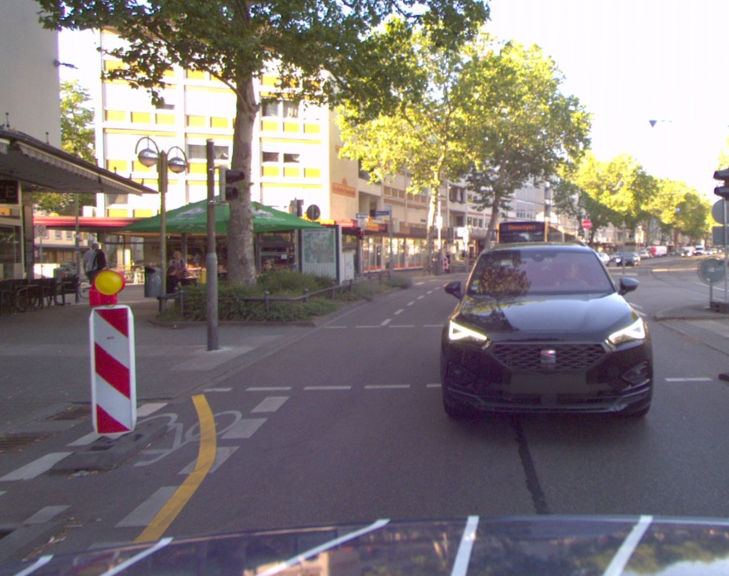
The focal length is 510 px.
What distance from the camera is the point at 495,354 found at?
3.89 m

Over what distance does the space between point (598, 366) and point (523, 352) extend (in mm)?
583

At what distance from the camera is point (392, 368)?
302 inches

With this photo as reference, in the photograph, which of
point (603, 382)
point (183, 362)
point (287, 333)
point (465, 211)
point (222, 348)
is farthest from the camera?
point (465, 211)

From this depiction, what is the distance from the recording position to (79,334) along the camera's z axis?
4593mm

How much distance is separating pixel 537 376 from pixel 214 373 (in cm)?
544

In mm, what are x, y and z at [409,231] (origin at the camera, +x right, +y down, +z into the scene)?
(3913, -4527, 40640)

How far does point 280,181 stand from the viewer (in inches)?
1316

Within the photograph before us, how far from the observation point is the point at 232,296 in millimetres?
11838

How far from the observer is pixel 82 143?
51.2m

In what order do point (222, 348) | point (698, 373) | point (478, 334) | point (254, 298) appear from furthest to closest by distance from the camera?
point (254, 298) > point (222, 348) > point (698, 373) > point (478, 334)

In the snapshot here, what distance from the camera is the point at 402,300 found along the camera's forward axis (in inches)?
676

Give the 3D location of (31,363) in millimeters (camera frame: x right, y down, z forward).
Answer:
(-4893, 1120, 9209)

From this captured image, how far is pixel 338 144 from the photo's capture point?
34741 millimetres

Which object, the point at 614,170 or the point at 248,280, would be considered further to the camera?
the point at 614,170

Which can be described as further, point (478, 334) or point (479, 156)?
point (479, 156)

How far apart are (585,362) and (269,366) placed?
5678 millimetres

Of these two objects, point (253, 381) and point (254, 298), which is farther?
point (254, 298)

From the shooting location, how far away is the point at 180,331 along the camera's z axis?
11.8 metres

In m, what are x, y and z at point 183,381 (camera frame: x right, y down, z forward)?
(-2.30, 1.24, 7.64)

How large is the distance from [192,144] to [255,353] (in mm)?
26648

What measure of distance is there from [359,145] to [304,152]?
3.63 metres

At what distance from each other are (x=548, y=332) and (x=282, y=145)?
31383 millimetres
